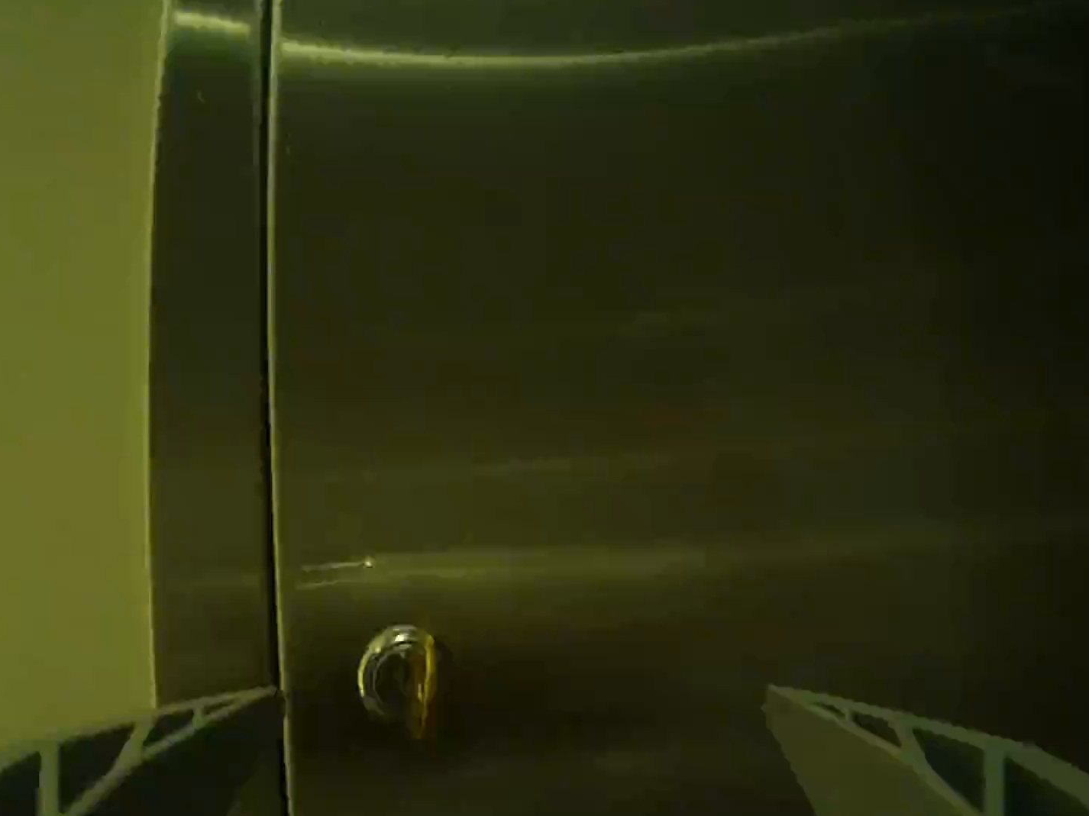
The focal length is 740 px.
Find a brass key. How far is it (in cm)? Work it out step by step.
Location: (418, 688)
Opposite edges: (396, 724), (398, 625)
Size in pixels = sqrt((398 - 396)^2 + (724 - 625)^2) = 99 px
Actual size ≈ 2.2 cm
Depth = focal length * actual size / size in pixels = 740 * 2.2 / 99 = 16.4 cm
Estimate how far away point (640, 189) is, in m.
0.192
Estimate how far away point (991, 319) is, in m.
0.225
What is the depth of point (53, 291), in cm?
15.1
